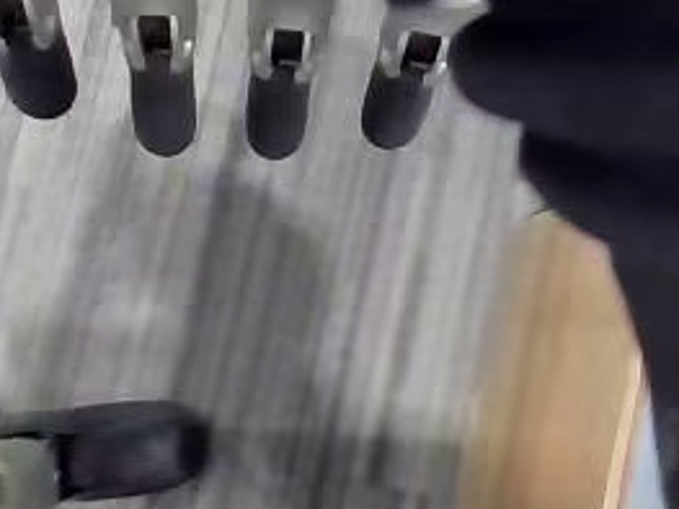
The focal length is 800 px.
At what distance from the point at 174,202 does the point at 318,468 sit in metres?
0.23

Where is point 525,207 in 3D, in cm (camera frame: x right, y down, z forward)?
(14.8, -3.6, 67.4)

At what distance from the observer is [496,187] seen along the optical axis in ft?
2.19

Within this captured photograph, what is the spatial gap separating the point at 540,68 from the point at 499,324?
0.60m

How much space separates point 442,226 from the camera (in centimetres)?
65.5

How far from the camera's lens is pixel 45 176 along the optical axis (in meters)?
0.60

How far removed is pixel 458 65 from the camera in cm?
7.8

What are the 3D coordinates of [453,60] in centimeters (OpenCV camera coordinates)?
(1.1, -1.8, 7.9)

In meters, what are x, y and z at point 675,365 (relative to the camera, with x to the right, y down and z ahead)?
(0.031, 0.011, 0.079)

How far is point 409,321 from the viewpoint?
2.112ft

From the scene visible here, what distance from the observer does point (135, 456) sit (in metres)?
0.55

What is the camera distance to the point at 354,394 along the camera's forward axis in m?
0.63

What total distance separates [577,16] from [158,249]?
1.855 ft

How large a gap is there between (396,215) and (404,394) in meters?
0.14

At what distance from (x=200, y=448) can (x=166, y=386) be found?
53mm

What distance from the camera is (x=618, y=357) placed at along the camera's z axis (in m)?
0.53

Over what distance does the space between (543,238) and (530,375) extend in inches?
4.42

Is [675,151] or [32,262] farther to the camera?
[32,262]

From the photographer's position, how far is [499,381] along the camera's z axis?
2.147 ft

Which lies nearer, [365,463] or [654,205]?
[654,205]
